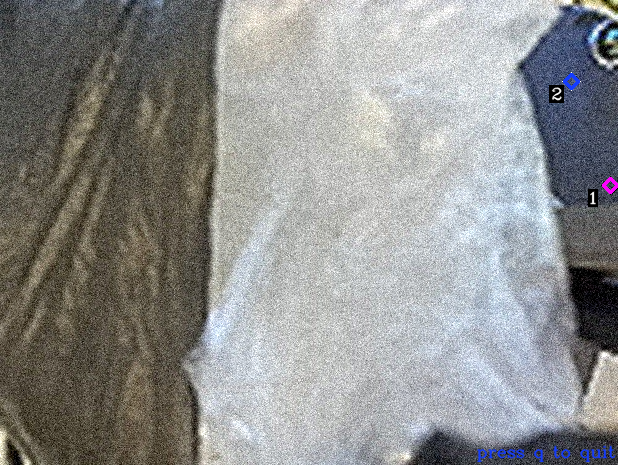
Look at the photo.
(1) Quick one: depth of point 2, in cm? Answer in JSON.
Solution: {"result_cm": 52.7}
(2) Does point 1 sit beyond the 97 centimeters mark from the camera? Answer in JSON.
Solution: {"result": false}
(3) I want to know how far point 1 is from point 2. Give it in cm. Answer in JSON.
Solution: {"result_cm": 12.8}
